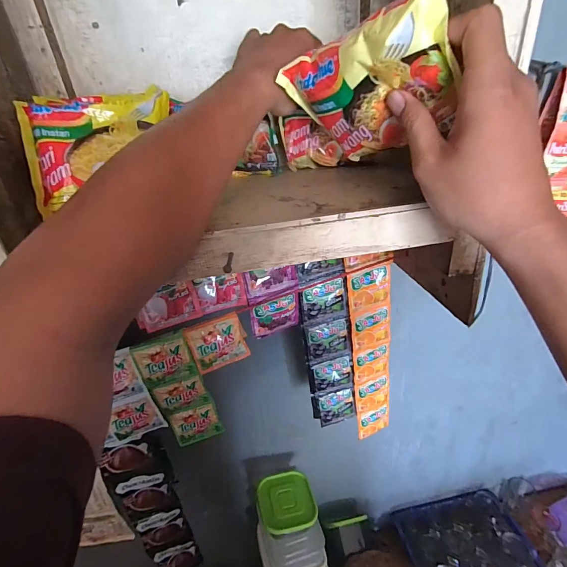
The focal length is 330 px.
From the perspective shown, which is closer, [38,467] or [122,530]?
[38,467]

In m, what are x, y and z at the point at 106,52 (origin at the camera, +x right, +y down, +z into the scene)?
(-0.209, -0.273, 0.395)

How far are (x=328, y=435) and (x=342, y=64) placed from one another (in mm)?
813

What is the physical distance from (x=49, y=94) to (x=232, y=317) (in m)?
0.331

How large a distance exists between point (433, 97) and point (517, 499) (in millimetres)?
1271

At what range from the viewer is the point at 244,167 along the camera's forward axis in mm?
426

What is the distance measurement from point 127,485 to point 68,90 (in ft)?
1.968

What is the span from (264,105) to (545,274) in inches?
9.81

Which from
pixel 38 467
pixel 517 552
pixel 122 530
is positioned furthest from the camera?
pixel 517 552

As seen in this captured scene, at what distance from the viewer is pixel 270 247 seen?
0.276 meters

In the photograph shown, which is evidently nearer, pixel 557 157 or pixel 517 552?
pixel 557 157

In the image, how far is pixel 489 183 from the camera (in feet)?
0.640

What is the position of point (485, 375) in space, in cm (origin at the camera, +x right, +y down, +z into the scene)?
(49.4, 22.5, 80.9)

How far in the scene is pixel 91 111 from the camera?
1.040 feet

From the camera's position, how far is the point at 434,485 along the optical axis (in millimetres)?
976

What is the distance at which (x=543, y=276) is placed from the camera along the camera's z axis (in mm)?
192

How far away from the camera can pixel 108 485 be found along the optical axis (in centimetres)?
54.9

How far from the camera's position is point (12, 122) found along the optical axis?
0.312 m

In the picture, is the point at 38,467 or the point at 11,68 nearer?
the point at 38,467

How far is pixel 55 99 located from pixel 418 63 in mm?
380

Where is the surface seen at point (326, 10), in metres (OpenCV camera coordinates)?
(0.053, -0.335, 0.413)

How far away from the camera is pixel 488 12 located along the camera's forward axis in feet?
0.638

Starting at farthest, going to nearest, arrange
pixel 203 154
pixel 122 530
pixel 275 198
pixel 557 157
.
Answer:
pixel 122 530 → pixel 557 157 → pixel 275 198 → pixel 203 154
